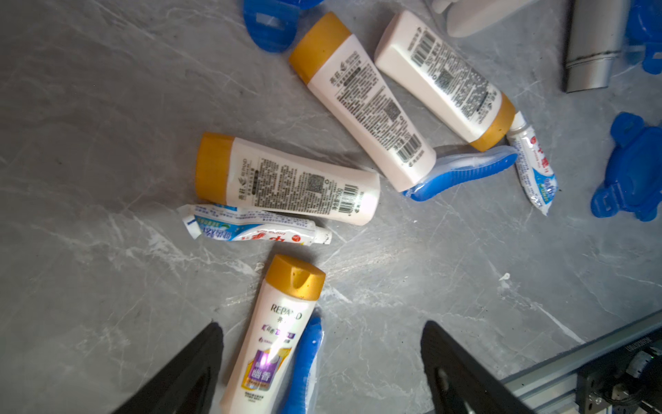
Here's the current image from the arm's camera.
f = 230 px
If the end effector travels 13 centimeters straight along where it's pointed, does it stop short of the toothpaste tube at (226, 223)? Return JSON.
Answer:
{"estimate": false}
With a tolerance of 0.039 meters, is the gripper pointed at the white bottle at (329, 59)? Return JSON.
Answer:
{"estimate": false}
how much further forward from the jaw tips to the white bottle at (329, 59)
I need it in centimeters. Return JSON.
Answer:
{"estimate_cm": 10.2}
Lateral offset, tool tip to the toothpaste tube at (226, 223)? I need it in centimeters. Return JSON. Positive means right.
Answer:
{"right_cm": -6.4}
